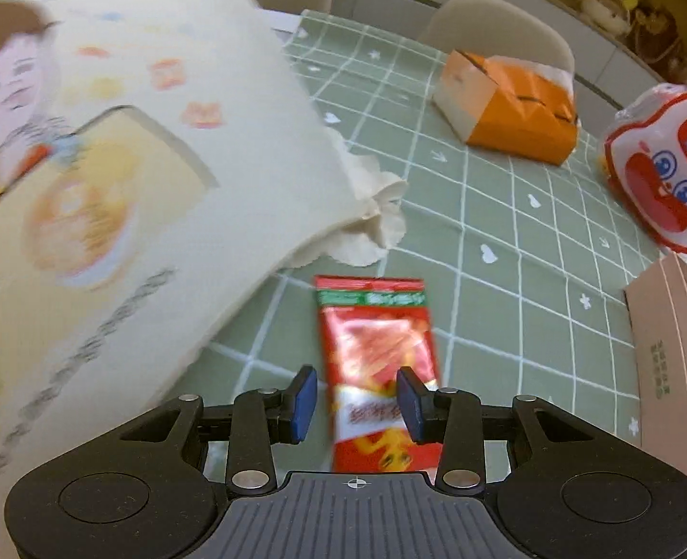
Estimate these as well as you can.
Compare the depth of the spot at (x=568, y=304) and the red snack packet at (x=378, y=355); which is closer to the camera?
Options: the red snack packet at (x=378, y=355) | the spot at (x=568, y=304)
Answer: the red snack packet at (x=378, y=355)
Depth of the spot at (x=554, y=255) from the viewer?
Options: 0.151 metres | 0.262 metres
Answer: 0.262 metres
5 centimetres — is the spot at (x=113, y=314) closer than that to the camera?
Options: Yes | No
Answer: No
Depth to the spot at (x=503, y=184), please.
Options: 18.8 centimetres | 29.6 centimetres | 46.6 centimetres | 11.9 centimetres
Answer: 29.6 centimetres
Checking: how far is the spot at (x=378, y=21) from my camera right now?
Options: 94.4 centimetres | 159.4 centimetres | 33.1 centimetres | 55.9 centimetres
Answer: 94.4 centimetres
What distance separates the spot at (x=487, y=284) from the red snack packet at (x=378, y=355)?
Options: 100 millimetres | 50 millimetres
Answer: 100 millimetres
